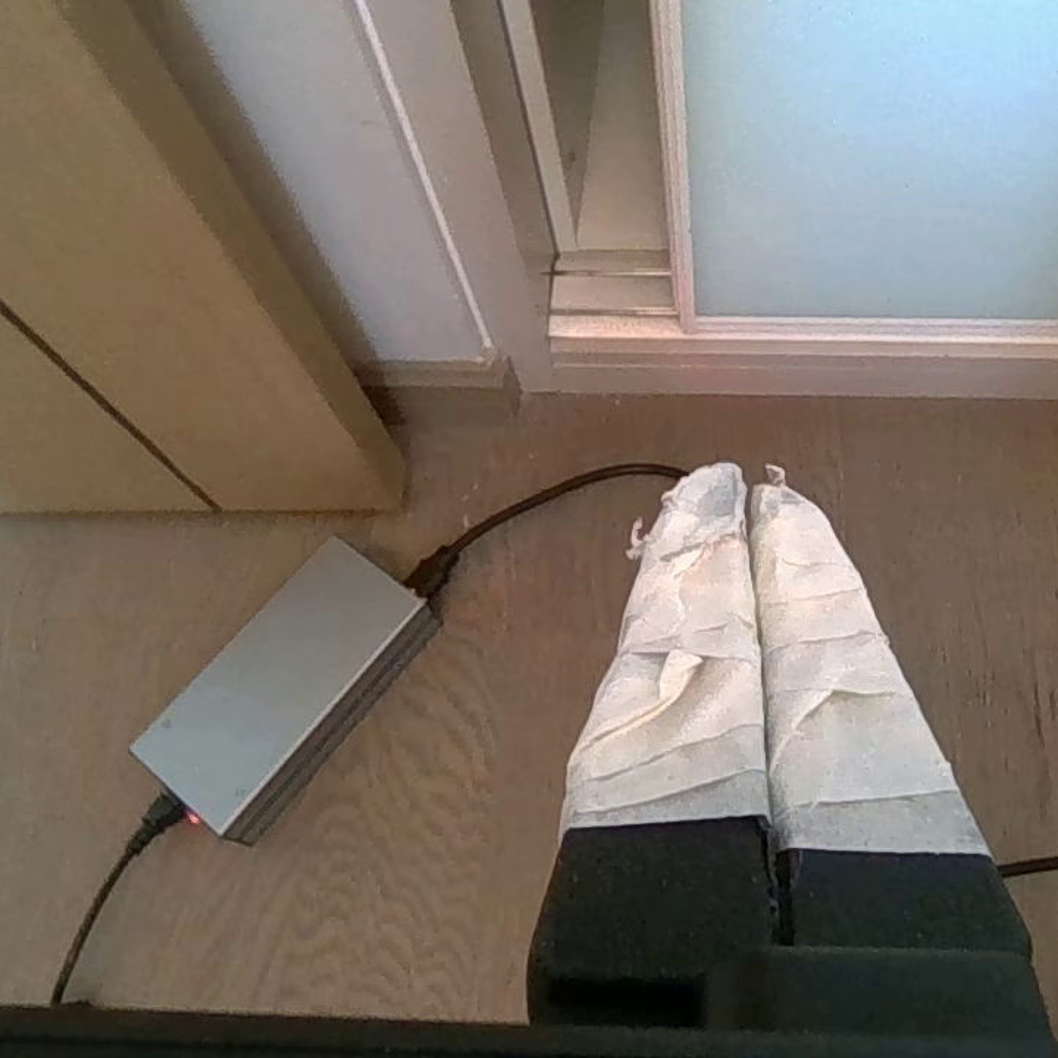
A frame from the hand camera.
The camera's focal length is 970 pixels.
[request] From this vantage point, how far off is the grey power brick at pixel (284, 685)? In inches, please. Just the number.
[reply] 27.8
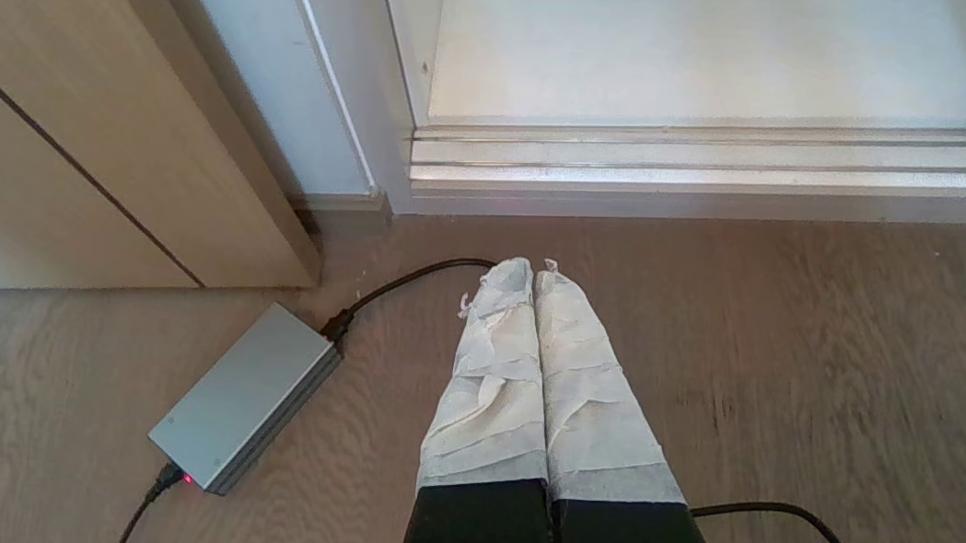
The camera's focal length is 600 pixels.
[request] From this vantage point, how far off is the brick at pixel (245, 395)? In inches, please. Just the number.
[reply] 27.9
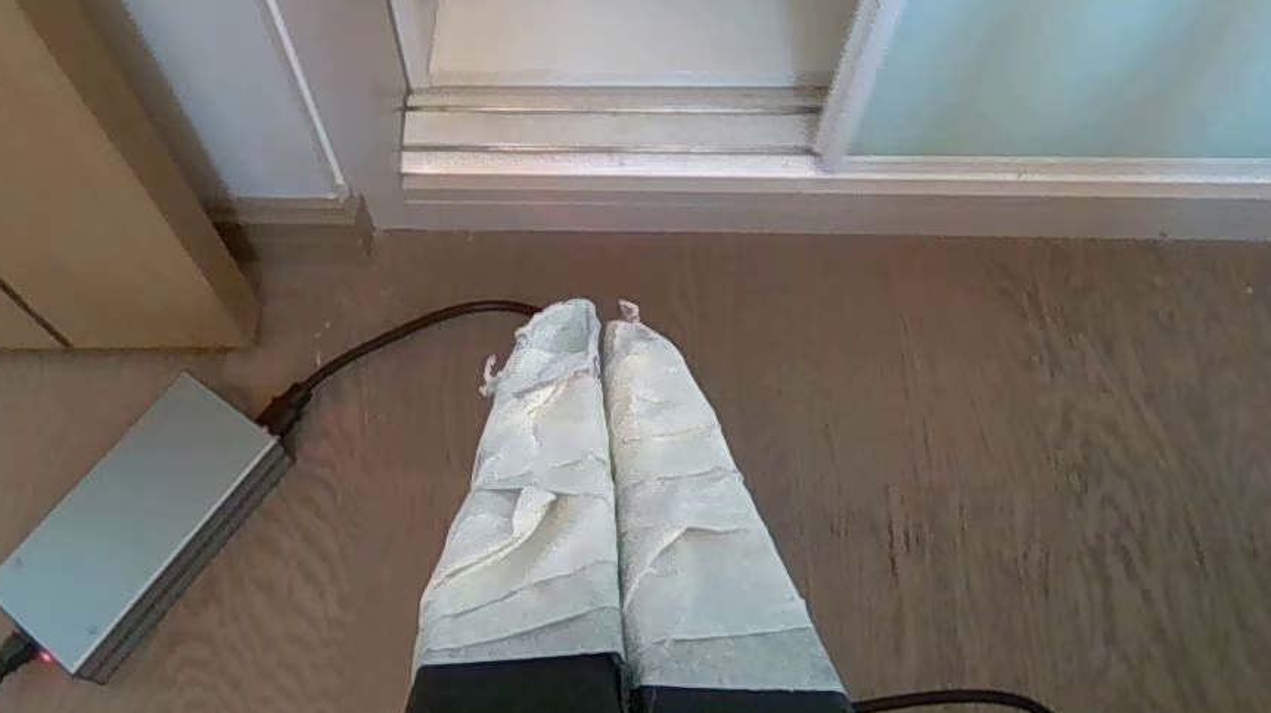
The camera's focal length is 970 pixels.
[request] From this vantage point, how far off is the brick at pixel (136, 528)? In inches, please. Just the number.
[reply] 27.7
